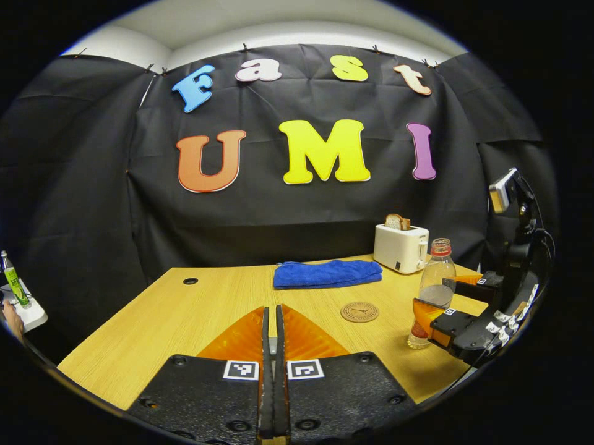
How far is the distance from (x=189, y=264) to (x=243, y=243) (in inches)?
10.43

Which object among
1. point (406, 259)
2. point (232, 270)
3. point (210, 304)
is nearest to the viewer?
point (210, 304)

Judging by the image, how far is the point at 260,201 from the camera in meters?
0.71

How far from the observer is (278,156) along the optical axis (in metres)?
0.72

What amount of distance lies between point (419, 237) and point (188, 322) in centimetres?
68.6

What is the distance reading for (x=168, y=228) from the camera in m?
0.68

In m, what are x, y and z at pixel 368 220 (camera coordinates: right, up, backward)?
(0.284, 0.008, -0.749)

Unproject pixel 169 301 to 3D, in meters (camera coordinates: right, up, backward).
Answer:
(-0.339, -0.245, -0.413)

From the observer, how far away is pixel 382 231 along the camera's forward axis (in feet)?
2.22

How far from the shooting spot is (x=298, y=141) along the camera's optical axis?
71.0 cm

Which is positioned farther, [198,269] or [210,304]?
[198,269]

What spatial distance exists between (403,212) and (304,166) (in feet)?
1.54

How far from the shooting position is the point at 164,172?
0.66 metres

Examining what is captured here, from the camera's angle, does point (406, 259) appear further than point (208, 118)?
No

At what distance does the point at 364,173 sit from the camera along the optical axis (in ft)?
2.39

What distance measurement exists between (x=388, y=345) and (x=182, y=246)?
0.79m

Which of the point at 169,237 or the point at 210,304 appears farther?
the point at 169,237

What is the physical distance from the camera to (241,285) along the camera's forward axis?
1.846 feet

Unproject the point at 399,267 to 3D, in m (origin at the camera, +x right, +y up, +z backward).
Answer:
(0.344, -0.165, -0.581)

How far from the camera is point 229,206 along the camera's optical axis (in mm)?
705

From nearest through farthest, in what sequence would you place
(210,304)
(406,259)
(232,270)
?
(210,304)
(406,259)
(232,270)

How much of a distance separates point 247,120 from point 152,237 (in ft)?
2.28

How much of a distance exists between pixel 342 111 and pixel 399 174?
381 mm
